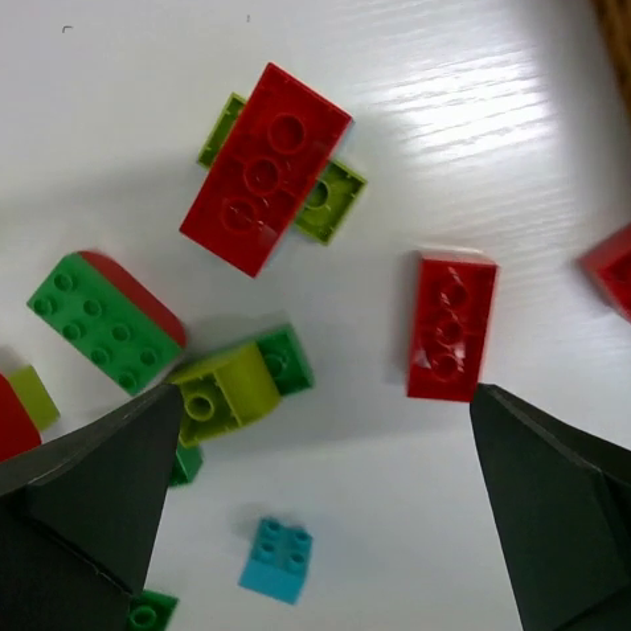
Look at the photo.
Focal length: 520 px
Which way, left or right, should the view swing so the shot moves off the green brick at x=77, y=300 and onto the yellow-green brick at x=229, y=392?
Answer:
right
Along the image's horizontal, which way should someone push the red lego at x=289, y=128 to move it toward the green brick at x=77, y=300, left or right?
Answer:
left
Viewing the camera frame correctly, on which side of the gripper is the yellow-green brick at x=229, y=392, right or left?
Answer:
left
